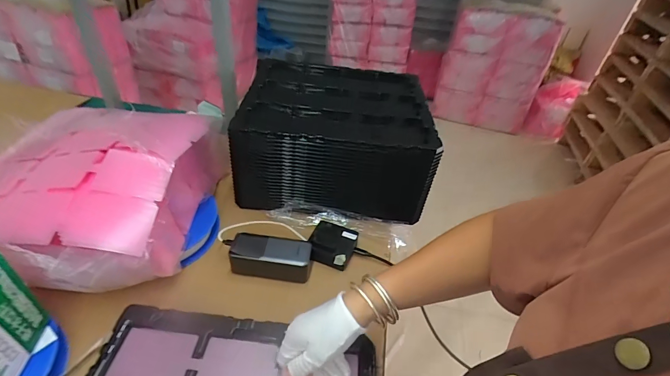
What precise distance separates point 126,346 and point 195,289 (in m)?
0.144

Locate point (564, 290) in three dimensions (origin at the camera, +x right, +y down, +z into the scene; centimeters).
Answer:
(16.1, 7.2, 25.5)

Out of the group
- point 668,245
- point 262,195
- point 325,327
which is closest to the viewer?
point 668,245

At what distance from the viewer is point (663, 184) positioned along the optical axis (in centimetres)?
24.5

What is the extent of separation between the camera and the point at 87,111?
672 millimetres

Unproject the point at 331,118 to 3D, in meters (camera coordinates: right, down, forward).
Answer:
(-0.007, -0.134, 0.687)

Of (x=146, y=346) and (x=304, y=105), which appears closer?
(x=146, y=346)

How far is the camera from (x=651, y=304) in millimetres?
210

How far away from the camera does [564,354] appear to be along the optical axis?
0.234 m

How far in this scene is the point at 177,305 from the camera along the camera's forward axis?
22.34 inches

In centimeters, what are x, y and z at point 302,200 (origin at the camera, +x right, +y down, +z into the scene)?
(-6.5, 2.5, 69.8)

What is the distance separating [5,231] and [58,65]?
1549 mm

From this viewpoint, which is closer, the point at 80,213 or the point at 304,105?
the point at 80,213

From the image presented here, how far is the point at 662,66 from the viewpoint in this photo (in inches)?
76.52

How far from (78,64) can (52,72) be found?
1.075 feet

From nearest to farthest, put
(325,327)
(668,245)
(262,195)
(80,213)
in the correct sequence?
(668,245) < (325,327) < (80,213) < (262,195)

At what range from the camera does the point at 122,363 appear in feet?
1.406

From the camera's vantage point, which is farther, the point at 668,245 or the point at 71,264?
the point at 71,264

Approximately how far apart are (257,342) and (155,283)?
0.209m

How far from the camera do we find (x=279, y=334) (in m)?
0.472

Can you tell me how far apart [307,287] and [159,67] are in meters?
2.050

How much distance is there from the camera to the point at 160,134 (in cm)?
56.5

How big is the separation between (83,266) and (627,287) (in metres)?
0.516
